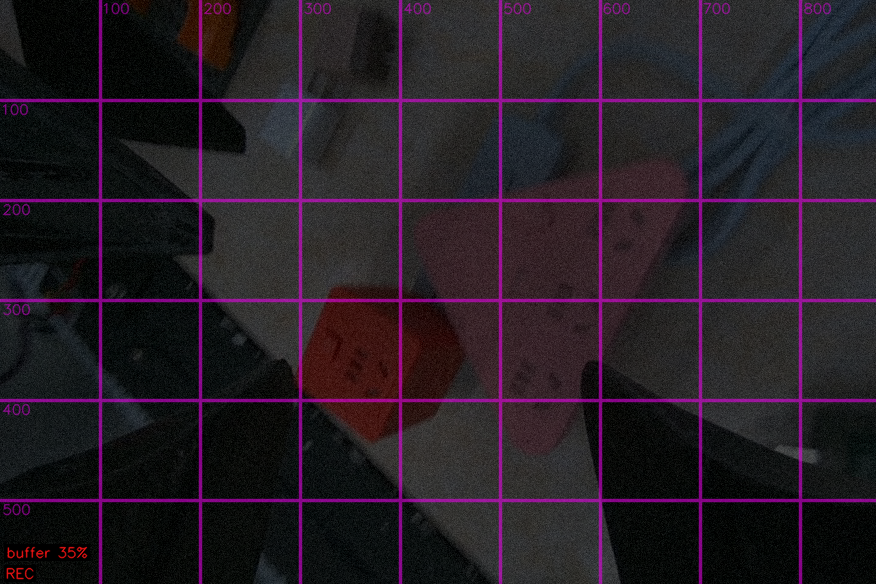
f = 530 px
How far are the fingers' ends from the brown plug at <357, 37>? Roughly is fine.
Something like 0.26 m.
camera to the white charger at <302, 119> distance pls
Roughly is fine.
Its depth is about 0.34 m.
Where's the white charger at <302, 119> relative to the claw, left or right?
Pretty sure it's left.
